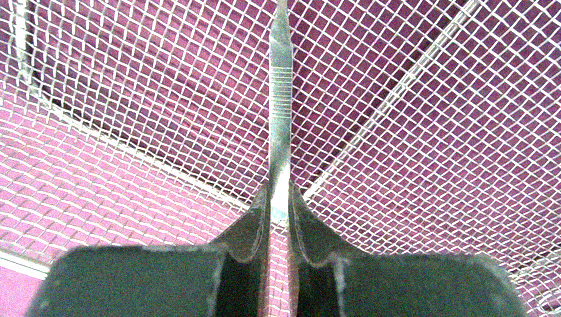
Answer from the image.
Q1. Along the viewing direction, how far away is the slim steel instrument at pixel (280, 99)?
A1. 129 millimetres

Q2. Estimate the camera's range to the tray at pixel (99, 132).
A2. 150 millimetres

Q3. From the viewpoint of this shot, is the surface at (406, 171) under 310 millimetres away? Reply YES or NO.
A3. YES

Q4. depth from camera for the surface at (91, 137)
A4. 152 millimetres

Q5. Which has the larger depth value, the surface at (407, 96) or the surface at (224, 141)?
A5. the surface at (224, 141)

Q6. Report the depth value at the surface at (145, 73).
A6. 133 millimetres

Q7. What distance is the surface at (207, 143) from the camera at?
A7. 149 millimetres

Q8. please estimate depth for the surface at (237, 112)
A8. 140 millimetres

